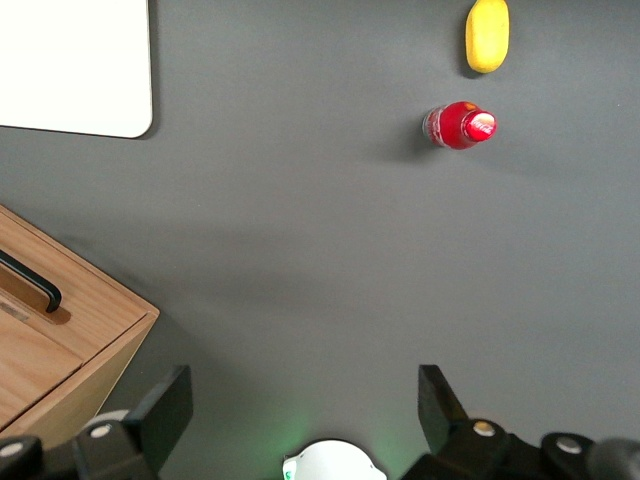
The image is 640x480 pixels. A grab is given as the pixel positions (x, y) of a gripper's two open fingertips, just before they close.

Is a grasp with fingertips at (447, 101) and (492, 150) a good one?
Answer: Yes

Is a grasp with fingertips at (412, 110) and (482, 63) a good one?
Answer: No

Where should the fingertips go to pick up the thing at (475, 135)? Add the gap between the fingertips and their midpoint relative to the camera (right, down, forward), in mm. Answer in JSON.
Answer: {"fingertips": [[462, 157], [465, 98]], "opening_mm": 56, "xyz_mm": [138, -111, 380]}

